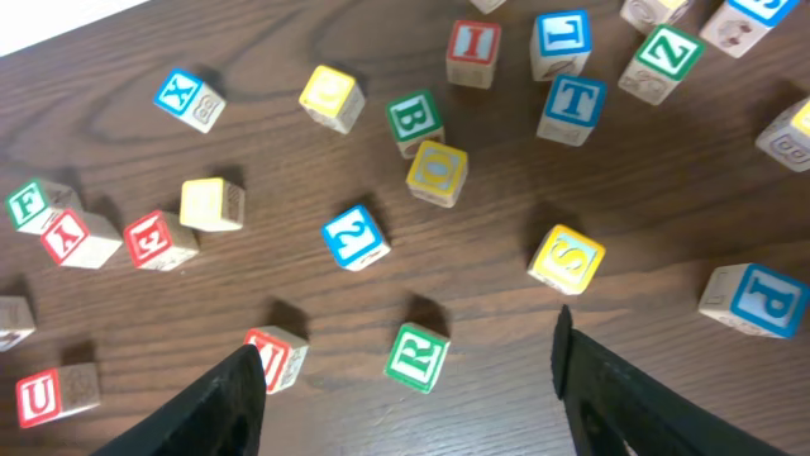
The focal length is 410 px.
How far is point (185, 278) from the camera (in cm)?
29.7
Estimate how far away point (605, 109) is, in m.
0.27
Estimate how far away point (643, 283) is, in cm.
24.7
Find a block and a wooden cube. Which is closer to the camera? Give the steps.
Block: at (754, 299), depth ≈ 20.9 cm
Wooden cube: at (57, 393), depth ≈ 26.3 cm
Compare the depths: 20.9 < 26.3
Answer: block
